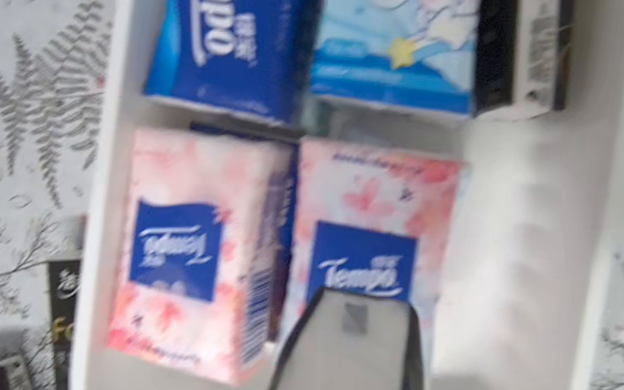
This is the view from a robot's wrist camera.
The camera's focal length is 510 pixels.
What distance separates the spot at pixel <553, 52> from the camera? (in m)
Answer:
0.162 meters, roughly.
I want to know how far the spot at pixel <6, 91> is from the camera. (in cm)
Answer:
24.6 centimeters.
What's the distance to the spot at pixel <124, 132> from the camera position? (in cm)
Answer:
Close to 17.3 centimeters.
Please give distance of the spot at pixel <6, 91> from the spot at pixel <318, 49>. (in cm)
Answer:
I get 16.9 centimeters.
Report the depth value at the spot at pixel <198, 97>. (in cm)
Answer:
Estimated at 16.9 centimeters.
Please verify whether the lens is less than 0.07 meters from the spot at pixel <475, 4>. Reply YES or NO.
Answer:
NO
